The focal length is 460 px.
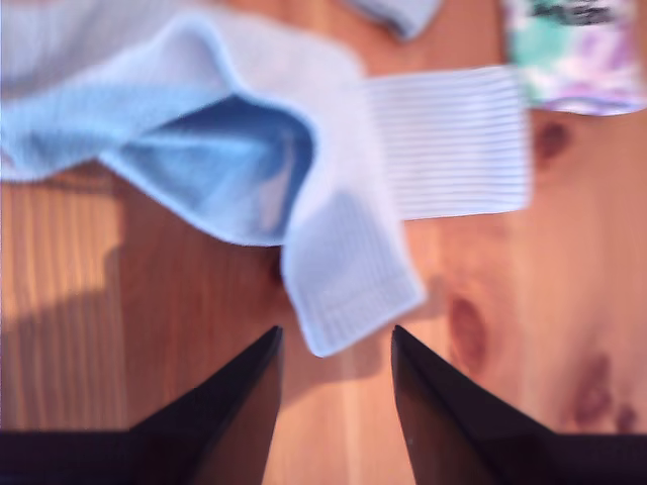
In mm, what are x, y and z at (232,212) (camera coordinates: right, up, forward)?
(-37, 12, 173)

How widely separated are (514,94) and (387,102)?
6.1 cm

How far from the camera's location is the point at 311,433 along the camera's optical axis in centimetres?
19.2

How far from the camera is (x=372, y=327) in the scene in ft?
0.615

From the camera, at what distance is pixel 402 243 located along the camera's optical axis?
0.647 feet

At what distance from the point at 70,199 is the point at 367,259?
11.5 centimetres

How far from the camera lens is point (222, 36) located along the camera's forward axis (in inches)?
6.26

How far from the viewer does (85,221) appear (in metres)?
0.171

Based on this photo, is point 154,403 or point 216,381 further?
point 154,403

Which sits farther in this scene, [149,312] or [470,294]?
[470,294]

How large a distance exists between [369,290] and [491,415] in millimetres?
105

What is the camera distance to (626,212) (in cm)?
24.1

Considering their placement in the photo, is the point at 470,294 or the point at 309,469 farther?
the point at 470,294

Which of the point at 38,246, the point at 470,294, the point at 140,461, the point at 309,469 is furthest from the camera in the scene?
the point at 470,294

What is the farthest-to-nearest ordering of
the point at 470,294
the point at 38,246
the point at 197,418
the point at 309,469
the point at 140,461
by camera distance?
the point at 470,294, the point at 309,469, the point at 38,246, the point at 197,418, the point at 140,461

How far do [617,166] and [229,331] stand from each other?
8.37 inches

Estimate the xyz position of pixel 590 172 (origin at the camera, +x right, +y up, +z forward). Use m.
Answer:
(0.133, 0.037, 0.236)

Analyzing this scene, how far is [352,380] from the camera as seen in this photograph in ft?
0.647

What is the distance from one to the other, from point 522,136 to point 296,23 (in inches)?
4.39

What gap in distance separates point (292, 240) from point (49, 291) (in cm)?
9.0

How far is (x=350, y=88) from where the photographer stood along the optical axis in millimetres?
187

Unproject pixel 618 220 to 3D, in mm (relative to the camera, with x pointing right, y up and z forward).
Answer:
(150, 13, 239)

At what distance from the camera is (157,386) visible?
0.176m
